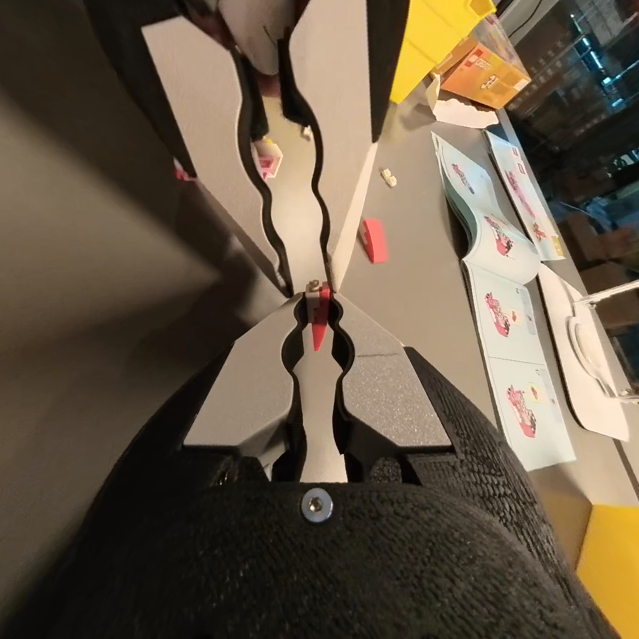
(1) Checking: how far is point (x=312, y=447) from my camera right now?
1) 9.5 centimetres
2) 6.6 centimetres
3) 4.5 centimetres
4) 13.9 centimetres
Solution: 4
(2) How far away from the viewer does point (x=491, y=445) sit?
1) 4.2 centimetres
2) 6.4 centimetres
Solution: 2
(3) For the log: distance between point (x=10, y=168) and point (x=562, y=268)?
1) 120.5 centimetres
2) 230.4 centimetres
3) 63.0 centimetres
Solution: 3
